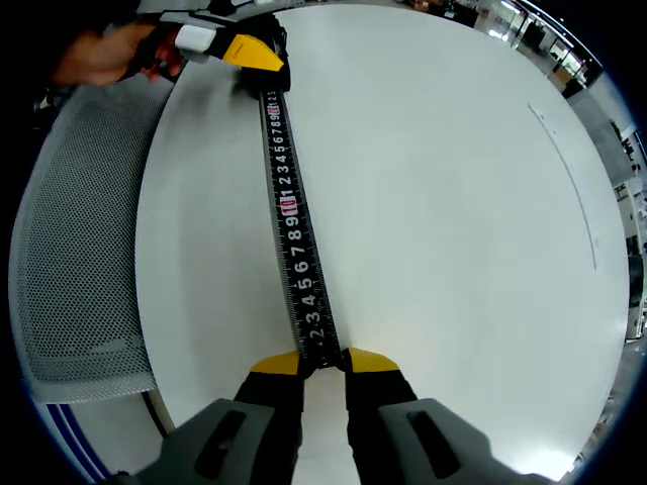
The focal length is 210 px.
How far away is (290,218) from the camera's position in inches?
4.91

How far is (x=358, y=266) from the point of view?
13.7cm

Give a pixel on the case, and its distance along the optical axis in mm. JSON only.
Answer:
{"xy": [281, 78], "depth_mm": 149}

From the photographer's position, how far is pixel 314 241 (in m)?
0.125

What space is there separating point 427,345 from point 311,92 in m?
0.241

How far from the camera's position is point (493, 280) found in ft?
0.428

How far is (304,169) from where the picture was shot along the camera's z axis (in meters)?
0.151

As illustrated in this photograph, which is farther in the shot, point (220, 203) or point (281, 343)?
point (220, 203)

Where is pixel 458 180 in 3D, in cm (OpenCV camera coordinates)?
(10.9, -5.8, 14.6)

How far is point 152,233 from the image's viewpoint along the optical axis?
0.486ft

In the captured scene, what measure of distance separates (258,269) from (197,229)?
6.3 cm

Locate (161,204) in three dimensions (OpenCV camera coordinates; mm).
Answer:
(-156, -43, 153)

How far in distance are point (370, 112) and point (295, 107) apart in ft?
0.226

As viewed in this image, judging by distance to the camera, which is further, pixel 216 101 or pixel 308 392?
pixel 216 101

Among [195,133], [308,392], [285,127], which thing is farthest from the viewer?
[195,133]

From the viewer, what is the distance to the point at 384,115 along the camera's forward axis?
0.160 meters

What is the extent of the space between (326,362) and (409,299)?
0.067 m

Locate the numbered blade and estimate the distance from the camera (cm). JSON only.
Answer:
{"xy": [291, 227], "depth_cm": 12.4}

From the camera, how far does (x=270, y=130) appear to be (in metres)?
0.139
